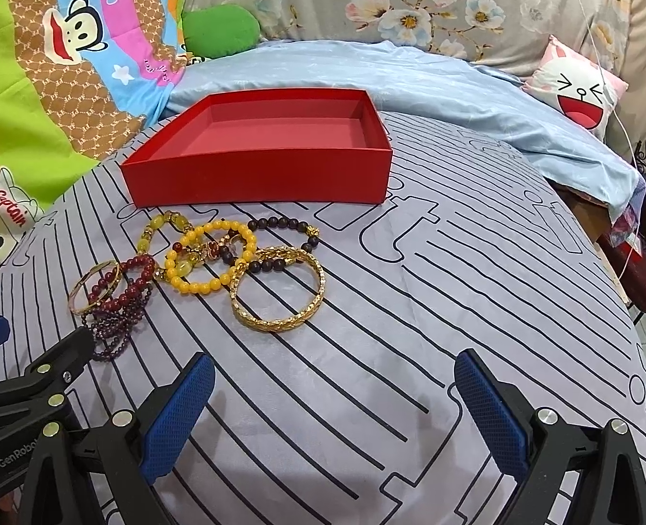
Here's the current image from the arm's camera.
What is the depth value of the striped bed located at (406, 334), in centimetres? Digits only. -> 16.2
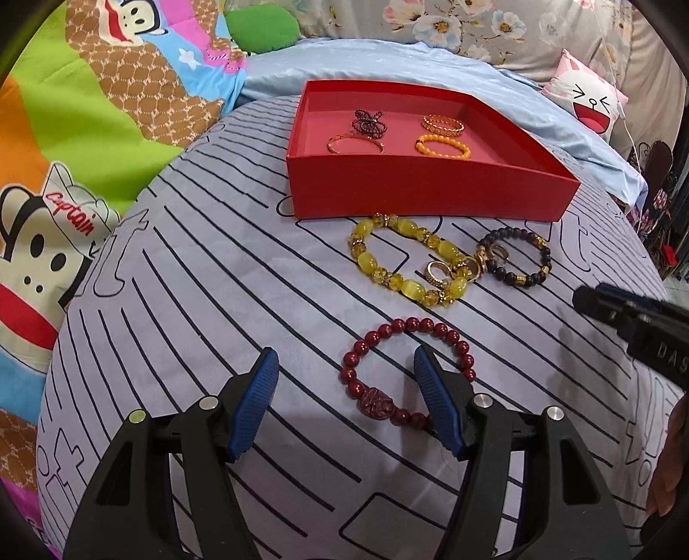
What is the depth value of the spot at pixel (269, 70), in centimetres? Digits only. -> 39.9
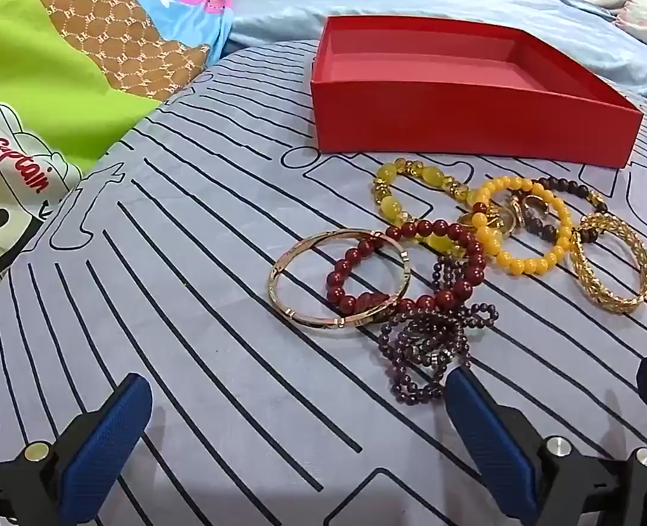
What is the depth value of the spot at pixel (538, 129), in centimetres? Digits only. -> 19.5
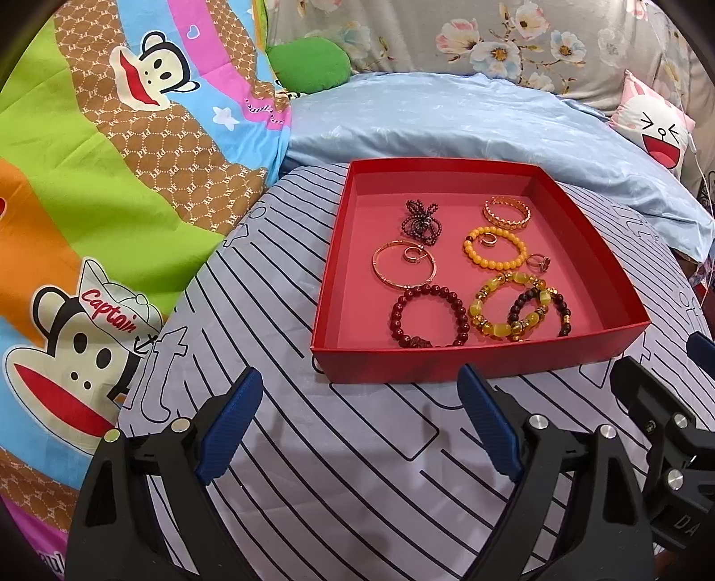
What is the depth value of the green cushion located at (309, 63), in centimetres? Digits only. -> 73.4
